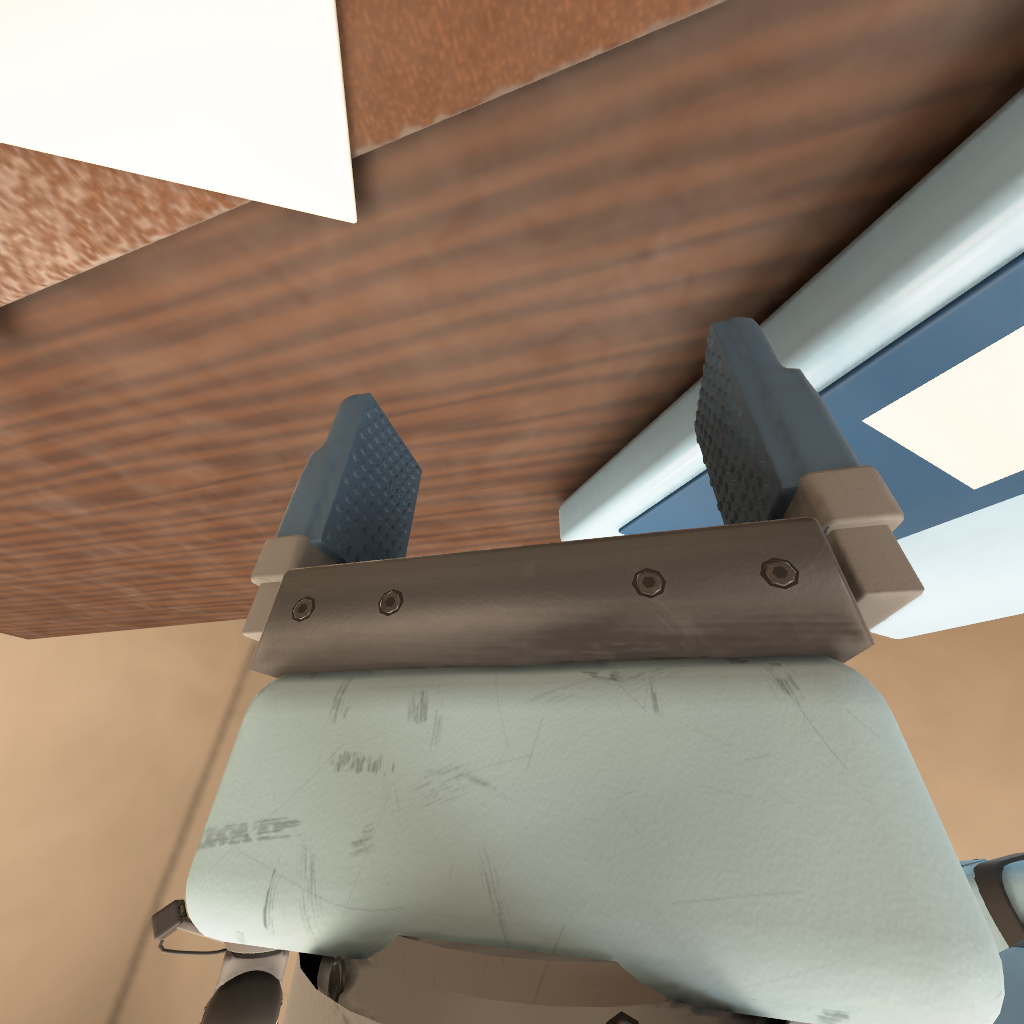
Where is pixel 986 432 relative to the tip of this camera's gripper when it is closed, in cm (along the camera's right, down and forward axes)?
(22.6, -0.8, 7.4)

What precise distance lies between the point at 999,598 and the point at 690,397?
41.9 cm

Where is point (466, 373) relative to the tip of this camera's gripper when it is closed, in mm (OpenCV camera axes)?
(-35, -52, 118)

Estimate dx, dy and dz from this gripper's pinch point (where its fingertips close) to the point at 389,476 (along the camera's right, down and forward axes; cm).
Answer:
(-4.7, 2.1, 0.1)

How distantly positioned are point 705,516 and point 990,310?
5.92 inches

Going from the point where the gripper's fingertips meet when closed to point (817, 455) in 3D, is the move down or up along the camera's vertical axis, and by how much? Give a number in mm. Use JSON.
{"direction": "down", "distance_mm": 22}

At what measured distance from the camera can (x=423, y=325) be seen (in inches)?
8.66

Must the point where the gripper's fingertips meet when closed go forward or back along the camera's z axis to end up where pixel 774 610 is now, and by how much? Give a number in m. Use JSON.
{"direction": "back", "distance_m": 0.072}

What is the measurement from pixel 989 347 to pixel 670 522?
159mm

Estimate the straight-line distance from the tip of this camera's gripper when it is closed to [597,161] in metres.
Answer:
0.115

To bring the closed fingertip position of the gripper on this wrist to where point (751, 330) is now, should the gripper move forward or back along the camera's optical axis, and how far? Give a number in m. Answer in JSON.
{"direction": "back", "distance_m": 0.032}

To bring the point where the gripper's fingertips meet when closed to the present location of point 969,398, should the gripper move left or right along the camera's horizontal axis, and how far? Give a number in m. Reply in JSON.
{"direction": "right", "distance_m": 0.198}

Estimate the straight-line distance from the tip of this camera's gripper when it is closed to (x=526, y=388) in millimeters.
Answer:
134

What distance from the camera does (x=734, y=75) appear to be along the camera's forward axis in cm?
14.1

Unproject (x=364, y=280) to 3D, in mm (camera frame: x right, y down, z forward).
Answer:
(-73, -114, 201)

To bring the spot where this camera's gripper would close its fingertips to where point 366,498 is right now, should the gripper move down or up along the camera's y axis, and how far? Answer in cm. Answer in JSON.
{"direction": "down", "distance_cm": 2.8}

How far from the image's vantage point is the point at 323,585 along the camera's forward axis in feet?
0.252

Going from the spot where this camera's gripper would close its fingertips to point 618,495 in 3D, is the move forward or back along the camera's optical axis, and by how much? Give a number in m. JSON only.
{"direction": "forward", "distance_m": 0.142}

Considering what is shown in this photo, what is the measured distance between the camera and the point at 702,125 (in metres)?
0.151

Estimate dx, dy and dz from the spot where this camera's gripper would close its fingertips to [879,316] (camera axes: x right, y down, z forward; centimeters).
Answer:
(13.4, -4.4, 3.0)
